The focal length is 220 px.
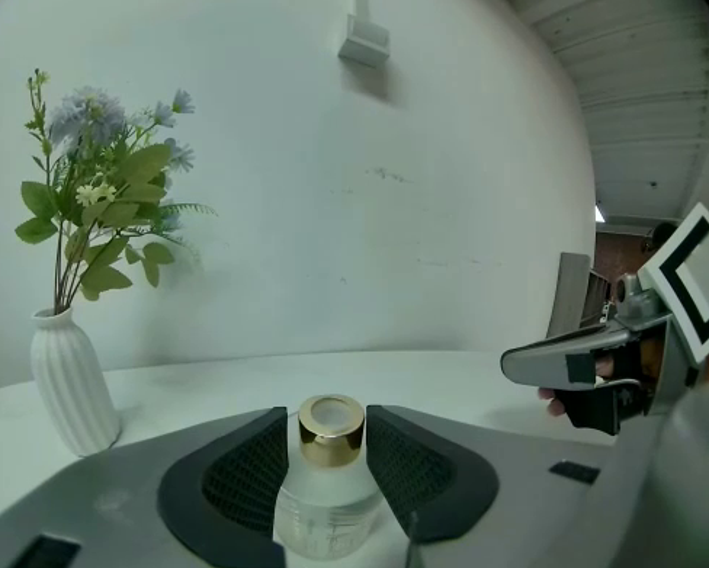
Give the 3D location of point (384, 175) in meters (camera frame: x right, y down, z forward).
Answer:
(0.054, -0.186, 0.361)

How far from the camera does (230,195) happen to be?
261 mm

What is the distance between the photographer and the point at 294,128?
0.937 ft

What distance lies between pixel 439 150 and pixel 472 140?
0.433ft

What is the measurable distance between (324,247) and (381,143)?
0.691ft

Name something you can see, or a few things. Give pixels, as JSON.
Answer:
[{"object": "small container", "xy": [327, 490]}, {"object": "vase", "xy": [73, 382]}]

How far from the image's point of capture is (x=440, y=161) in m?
0.41

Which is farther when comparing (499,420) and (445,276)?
(445,276)

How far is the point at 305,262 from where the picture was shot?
321mm

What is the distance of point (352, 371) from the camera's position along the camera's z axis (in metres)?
0.30

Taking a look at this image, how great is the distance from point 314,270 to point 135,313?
273 mm

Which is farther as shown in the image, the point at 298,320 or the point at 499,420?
the point at 298,320

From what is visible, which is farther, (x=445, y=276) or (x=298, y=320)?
(x=445, y=276)

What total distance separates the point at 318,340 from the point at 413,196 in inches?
12.00

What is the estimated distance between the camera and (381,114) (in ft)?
1.13

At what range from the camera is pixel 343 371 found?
11.74 inches

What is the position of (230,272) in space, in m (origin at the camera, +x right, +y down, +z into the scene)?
(-0.171, -0.019, 0.274)

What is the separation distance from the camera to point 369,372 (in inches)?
11.92
